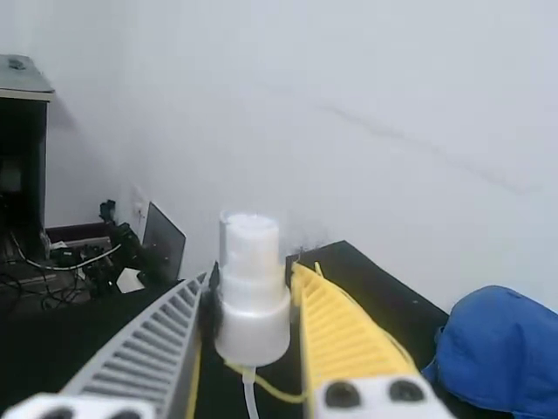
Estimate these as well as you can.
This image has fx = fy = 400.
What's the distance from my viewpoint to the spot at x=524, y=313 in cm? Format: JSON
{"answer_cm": 46.7}
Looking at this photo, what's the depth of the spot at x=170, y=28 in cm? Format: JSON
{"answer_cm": 119.7}
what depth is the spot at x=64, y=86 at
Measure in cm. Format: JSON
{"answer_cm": 150.1}
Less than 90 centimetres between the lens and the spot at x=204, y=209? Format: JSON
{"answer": false}
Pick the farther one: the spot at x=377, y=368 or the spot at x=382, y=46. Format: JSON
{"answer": "spot at x=382, y=46"}
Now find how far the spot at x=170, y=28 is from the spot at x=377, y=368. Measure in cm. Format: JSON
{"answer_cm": 128.5}
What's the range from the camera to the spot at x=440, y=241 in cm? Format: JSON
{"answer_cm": 62.8}
